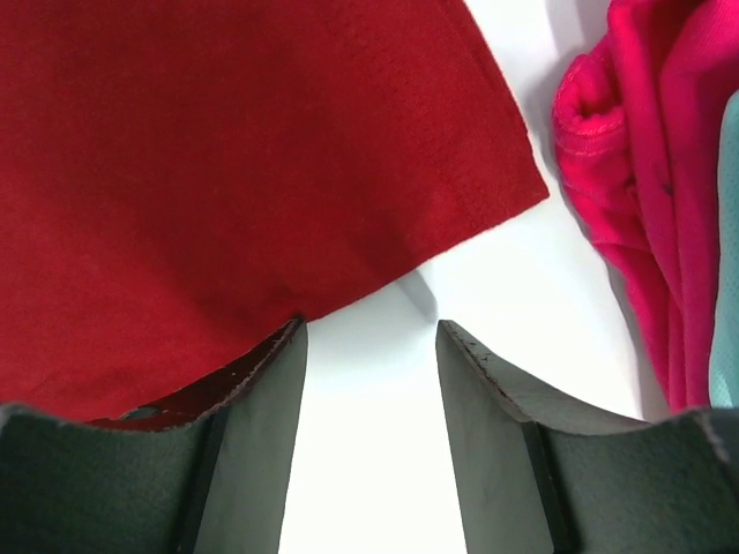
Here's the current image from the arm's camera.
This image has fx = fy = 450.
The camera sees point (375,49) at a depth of 113 mm.
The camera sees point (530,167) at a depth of 130 mm.
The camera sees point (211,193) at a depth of 127 mm.
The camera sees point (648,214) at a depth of 123 mm.
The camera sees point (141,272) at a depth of 135 mm.
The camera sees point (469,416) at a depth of 102 mm.
